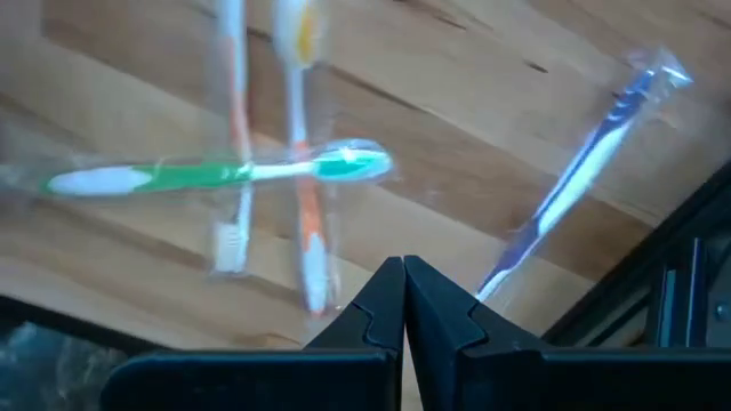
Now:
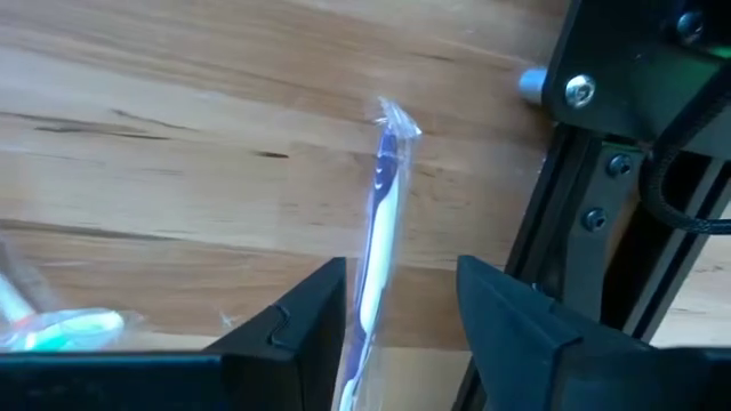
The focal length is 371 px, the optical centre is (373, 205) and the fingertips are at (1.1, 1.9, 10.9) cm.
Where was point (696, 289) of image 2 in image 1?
out of view
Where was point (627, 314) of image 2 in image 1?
out of view
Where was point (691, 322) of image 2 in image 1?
out of view
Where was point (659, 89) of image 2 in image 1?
out of view
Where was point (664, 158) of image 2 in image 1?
out of view
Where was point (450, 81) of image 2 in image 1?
[714, 45]
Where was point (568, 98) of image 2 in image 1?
out of view
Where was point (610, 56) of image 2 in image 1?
out of view
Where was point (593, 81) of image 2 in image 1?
out of view
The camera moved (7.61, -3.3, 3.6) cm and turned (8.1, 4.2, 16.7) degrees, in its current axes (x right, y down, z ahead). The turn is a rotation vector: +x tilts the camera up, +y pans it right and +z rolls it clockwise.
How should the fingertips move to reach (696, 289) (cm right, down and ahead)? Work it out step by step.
In image 1: out of view, so can't triangulate
Depth by eye ≈ 16.2 cm
Right of the camera ≈ 14.3 cm
Down from the camera ≈ 3.7 cm
Offset = (right, down, depth) − fingertips = (14.3, 3.7, 16.2) − (1.1, 1.9, 10.9) = (13.2, 1.8, 5.3) cm
Between the fingers? no
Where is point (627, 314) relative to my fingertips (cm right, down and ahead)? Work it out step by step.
In image 1: out of view, so can't triangulate
Depth by eye ≈ 14.3 cm
Right of the camera = (x − centre x) × depth / focal length = (627 − 373) × 14.3 / 371 = 9.8 cm
Down from the camera = (y − centre y) × depth / focal length = (314 − 205) × 14.3 / 371 = 4.2 cm
Offset = (right, down, depth) − fingertips = (9.8, 4.2, 14.3) − (1.1, 1.9, 10.9) = (8.7, 2.3, 3.4) cm
Between the fingers? no
